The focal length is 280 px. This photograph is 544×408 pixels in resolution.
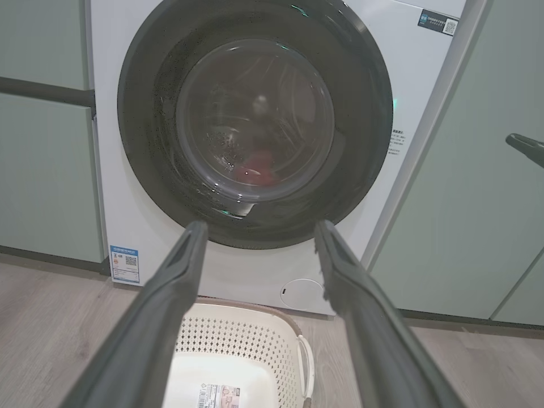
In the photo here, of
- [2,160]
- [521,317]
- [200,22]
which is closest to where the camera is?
[200,22]

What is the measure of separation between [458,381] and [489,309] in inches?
8.76

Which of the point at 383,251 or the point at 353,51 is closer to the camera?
the point at 353,51

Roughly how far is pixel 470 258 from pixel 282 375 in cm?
52.6

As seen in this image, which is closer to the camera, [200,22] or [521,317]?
[200,22]

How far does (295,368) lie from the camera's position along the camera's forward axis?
1.700 feet

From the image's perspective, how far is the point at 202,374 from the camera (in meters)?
0.58

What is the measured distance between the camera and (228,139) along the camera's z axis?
56.7 centimetres

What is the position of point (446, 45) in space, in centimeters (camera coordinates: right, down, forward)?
(29.3, -26.8, 45.1)

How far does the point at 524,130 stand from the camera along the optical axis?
0.53 m

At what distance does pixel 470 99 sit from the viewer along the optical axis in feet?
1.64

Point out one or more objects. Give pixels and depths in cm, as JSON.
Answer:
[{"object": "washing machine door", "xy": [151, 114], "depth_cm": 49.9}, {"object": "red clothes", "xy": [259, 166], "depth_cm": 58.9}, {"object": "blue sticker", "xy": [124, 264], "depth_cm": 69.1}]

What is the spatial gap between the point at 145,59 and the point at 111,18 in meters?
0.08

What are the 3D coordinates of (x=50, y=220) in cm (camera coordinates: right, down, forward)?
(-51.7, 3.9, 63.2)

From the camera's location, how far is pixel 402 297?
2.429 ft

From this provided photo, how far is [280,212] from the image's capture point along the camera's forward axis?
0.58 meters

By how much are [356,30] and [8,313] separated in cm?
93.6

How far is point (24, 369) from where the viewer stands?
1.725ft
